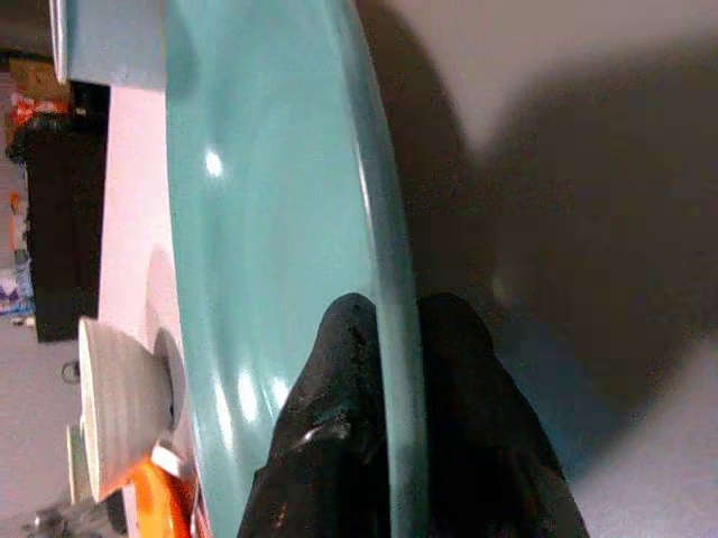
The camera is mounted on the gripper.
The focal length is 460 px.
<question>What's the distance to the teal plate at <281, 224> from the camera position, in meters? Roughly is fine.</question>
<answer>0.16 meters</answer>
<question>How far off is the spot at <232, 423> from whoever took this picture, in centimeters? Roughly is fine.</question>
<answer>20 centimeters</answer>
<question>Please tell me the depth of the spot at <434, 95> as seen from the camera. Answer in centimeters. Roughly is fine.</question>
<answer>11 centimeters</answer>
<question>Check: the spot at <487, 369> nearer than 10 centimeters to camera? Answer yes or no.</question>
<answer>Yes</answer>
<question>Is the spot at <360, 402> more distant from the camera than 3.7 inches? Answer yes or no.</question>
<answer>No</answer>
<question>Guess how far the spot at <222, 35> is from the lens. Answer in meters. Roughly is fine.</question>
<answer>0.15 meters</answer>
